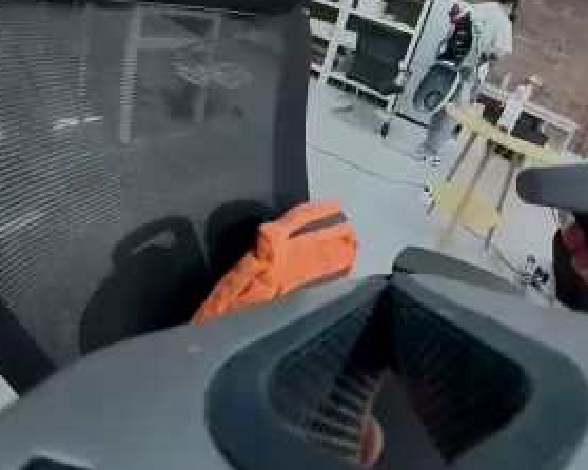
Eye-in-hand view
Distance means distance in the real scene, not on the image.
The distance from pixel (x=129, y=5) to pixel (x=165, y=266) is 29cm.
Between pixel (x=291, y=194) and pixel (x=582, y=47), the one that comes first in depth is pixel (x=291, y=194).
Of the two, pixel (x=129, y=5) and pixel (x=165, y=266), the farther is pixel (x=165, y=266).
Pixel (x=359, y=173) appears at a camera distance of 213cm.
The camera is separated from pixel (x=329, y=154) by 224cm.
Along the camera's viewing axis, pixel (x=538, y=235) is 203cm out.
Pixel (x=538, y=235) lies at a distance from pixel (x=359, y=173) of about 147cm.
